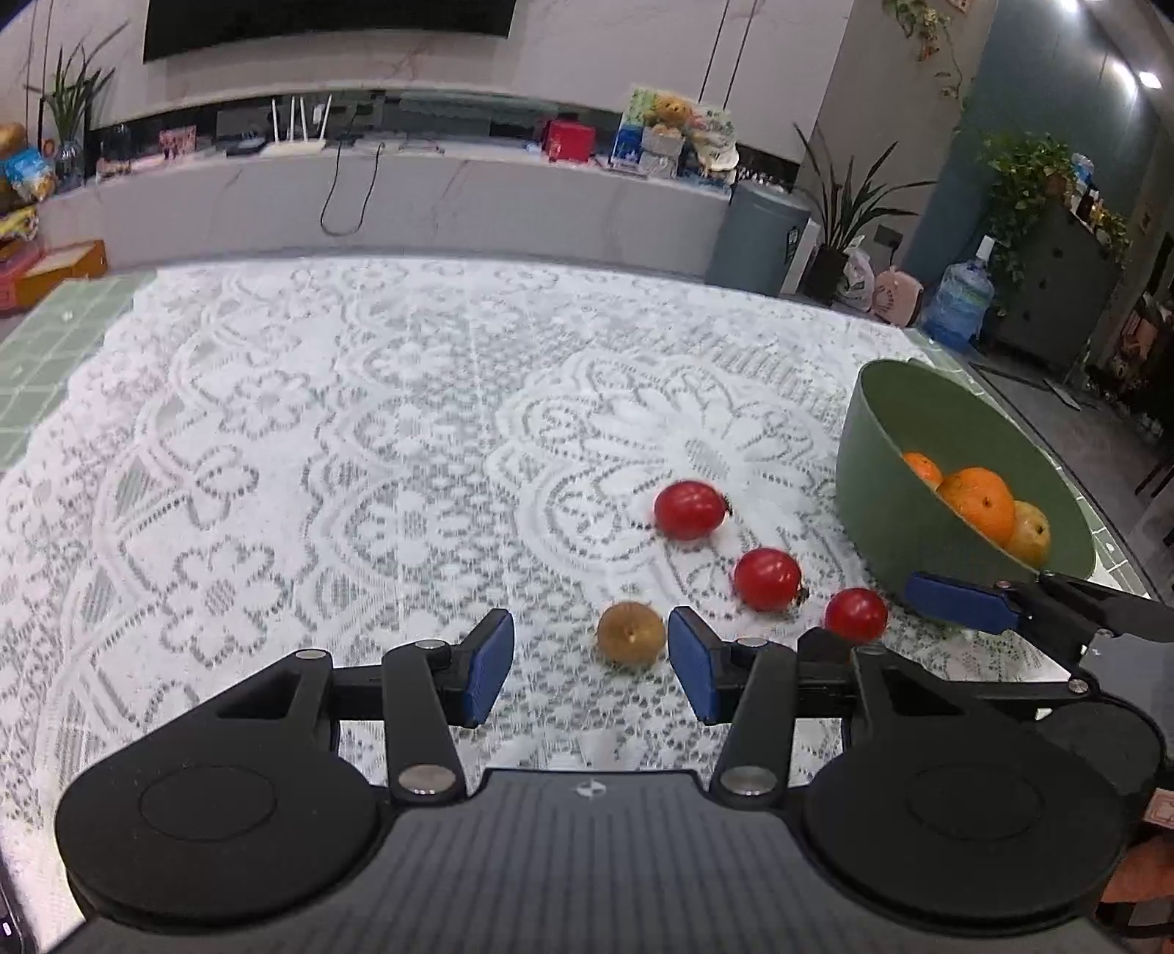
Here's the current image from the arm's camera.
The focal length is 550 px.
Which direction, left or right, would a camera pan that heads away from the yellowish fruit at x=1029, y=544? left
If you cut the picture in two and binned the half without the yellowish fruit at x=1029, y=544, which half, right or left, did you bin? left
